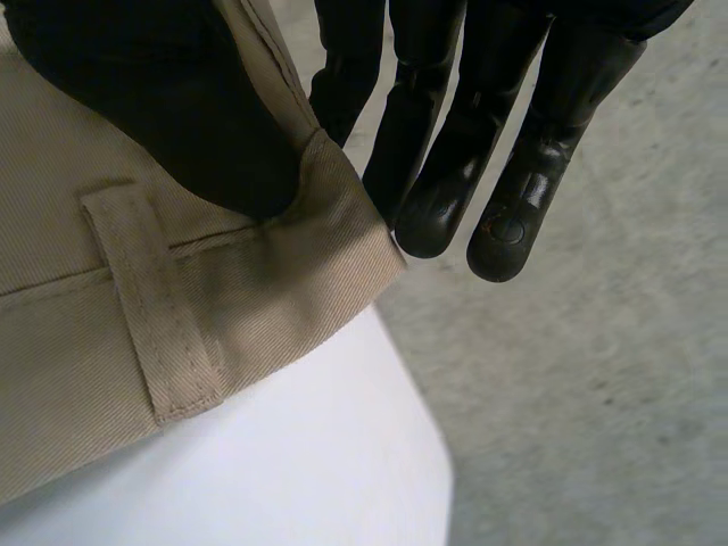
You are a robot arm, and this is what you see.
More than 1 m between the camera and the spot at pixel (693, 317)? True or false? False
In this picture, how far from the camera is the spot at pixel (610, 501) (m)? Approx. 0.556 m
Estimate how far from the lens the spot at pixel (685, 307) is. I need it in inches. Approx. 19.6 in
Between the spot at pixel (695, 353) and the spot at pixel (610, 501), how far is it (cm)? Approx. 21.3 cm
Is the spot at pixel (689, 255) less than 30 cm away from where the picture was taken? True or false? False
